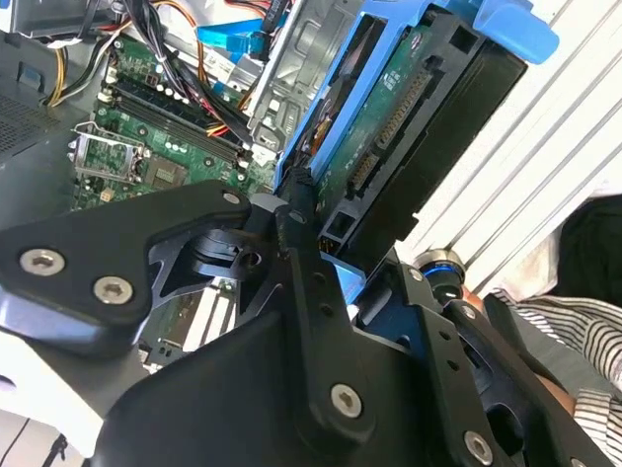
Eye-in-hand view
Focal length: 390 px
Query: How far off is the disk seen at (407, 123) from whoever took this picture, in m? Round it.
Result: Approximately 0.11 m
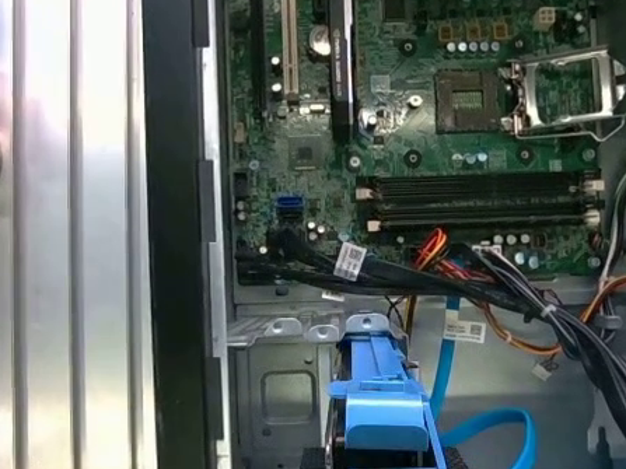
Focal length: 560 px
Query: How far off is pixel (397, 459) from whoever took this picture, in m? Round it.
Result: Approximately 0.12 m
